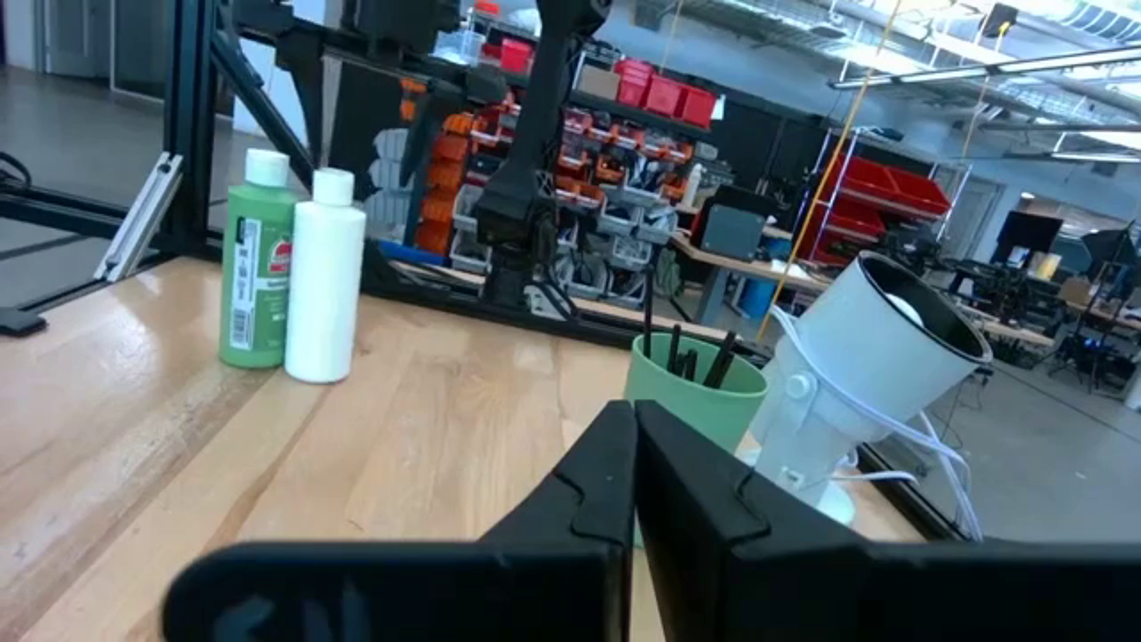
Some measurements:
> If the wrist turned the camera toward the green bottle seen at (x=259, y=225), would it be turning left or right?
left
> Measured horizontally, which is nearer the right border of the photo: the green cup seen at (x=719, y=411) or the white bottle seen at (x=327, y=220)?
the green cup
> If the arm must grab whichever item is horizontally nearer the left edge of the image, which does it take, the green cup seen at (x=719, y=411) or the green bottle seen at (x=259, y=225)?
the green bottle
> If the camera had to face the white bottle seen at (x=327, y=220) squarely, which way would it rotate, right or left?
left
